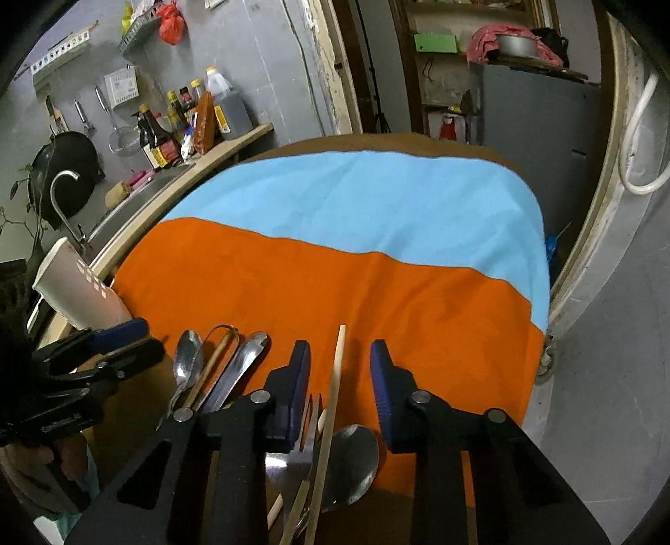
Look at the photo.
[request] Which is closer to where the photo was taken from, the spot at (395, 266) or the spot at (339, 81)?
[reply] the spot at (395, 266)
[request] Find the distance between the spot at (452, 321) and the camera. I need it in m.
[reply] approximately 0.155 meters
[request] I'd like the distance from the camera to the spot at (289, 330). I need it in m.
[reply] approximately 0.179 meters
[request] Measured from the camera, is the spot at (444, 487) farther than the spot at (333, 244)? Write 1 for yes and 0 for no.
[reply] 0
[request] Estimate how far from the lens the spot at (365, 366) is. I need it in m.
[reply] approximately 0.153 meters
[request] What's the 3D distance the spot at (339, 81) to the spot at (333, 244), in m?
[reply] approximately 0.529 meters
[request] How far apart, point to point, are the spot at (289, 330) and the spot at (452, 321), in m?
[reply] approximately 0.112 meters
